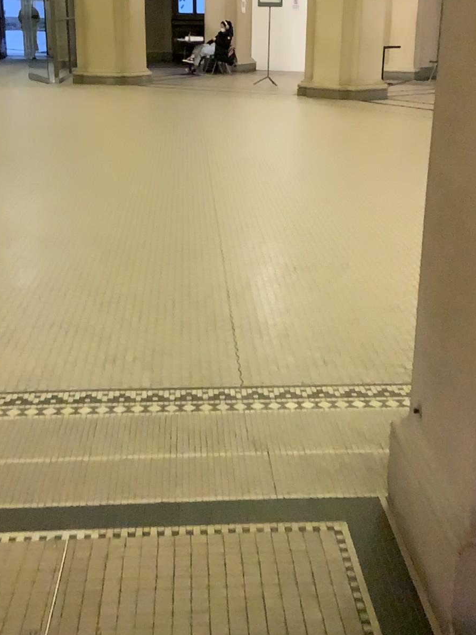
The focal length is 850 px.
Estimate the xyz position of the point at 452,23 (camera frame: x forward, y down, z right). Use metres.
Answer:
(1.93, -0.68, 0.50)

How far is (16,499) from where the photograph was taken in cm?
252

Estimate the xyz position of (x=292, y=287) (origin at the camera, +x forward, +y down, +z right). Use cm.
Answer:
(433, -15, 28)

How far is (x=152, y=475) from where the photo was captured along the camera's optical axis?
2.67 metres

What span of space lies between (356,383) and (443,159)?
141cm

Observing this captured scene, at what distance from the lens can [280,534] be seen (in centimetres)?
237

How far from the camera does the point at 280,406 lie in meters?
3.10

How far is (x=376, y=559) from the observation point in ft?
7.47

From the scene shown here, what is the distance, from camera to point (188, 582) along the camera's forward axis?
85.6 inches

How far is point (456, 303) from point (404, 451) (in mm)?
567

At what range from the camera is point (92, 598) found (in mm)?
2108

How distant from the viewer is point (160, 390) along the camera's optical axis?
323cm

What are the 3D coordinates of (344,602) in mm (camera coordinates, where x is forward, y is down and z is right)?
(2104, 692, 258)

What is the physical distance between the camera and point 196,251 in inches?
192
